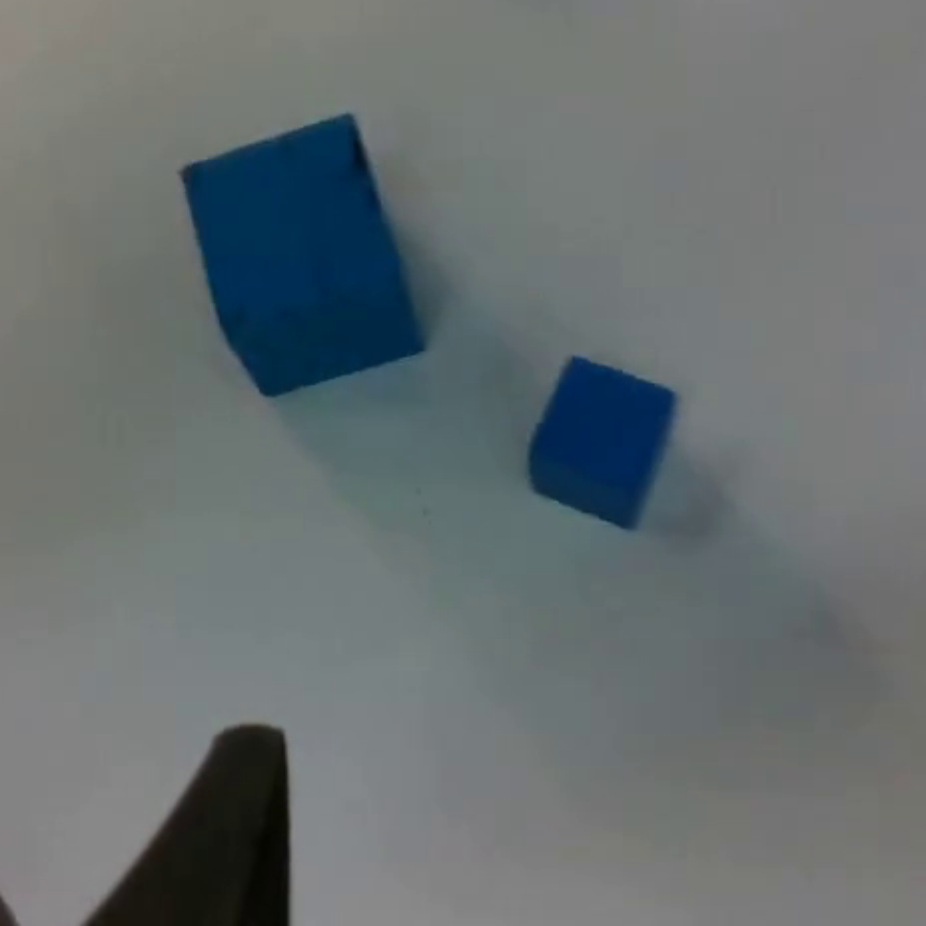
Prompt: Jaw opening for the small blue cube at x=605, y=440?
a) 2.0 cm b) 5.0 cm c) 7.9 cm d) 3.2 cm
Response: d

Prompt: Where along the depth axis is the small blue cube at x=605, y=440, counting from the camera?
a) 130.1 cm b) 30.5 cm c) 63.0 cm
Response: b

